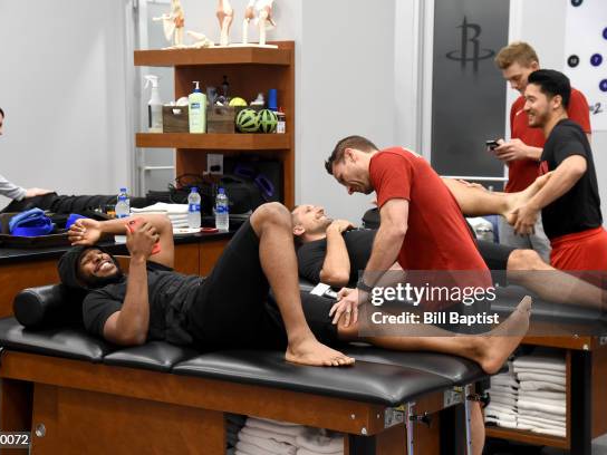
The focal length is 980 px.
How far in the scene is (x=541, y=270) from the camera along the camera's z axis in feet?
13.1

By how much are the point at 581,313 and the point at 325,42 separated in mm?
2551

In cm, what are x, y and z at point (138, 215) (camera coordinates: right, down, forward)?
(-78, -6, 464)

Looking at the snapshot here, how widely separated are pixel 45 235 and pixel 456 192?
5.62 feet

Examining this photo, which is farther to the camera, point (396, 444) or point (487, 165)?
point (487, 165)

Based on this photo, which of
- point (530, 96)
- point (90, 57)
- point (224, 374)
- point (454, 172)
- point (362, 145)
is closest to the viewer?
point (224, 374)

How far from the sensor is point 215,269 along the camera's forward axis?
126 inches

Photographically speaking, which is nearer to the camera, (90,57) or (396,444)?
(396,444)

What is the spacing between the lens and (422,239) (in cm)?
342

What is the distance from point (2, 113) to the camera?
6054 mm

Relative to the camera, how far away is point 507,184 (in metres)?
4.91

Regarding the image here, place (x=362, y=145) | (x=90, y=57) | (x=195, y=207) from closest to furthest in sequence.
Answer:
(x=362, y=145)
(x=195, y=207)
(x=90, y=57)

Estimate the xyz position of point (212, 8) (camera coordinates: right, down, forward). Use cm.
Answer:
(-55, -133, 594)

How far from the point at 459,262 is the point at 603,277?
85 centimetres

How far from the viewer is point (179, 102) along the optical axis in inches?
229

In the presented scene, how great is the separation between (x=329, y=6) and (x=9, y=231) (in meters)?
2.42

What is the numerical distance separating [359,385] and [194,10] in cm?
379

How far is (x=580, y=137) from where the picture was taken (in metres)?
4.05

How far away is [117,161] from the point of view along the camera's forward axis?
7.47 m

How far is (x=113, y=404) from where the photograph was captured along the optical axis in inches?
130

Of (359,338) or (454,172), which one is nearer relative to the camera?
(359,338)

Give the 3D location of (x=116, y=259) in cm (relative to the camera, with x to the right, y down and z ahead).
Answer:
(-73, 12, 383)

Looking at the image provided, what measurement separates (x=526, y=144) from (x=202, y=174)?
2122mm
